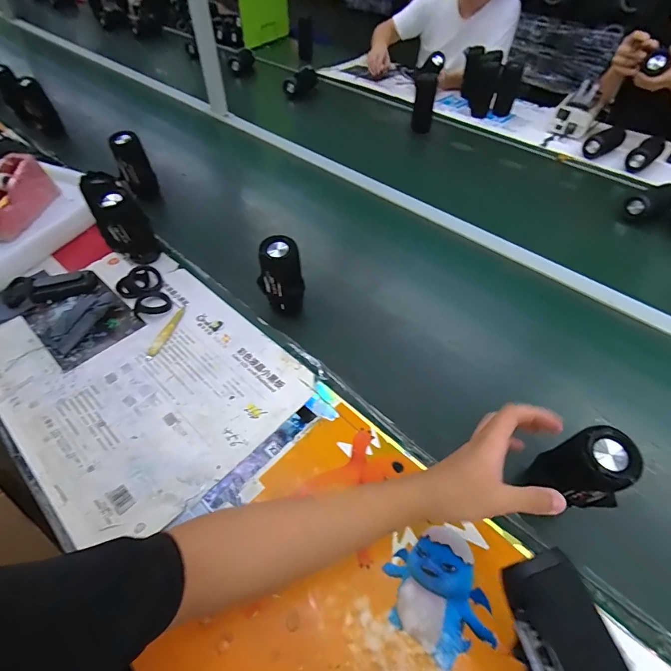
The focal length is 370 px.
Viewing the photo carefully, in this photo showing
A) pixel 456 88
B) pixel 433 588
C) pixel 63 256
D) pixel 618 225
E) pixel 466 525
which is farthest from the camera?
pixel 456 88

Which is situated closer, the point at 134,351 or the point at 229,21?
the point at 134,351

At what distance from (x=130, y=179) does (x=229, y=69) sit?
1.02 metres

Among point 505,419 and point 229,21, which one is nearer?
point 505,419

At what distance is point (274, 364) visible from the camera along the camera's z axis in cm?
61.1

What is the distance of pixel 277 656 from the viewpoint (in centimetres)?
38.4

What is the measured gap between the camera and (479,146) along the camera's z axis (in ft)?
4.03

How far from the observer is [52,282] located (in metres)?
0.70

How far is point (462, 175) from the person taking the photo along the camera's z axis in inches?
51.54

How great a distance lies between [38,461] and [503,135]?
58.73 inches

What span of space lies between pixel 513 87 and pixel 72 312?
150.9 centimetres

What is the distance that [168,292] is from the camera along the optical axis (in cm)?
71.3

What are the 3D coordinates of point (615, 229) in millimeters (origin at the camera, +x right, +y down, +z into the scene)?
(737, -279, 972)

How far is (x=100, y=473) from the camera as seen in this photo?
504mm

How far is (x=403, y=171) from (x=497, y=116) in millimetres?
387

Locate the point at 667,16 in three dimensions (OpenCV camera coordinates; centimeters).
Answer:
(103.4, -99.4, 115.2)

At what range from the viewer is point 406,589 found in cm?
42.2

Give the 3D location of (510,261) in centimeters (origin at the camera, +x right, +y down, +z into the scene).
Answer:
(39.2, -16.4, 82.5)

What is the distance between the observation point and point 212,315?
67.5 centimetres

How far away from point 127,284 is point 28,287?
0.18m

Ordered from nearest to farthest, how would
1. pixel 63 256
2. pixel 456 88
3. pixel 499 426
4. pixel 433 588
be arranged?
pixel 499 426, pixel 433 588, pixel 63 256, pixel 456 88

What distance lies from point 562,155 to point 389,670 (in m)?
1.35

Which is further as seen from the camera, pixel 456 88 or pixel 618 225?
pixel 456 88
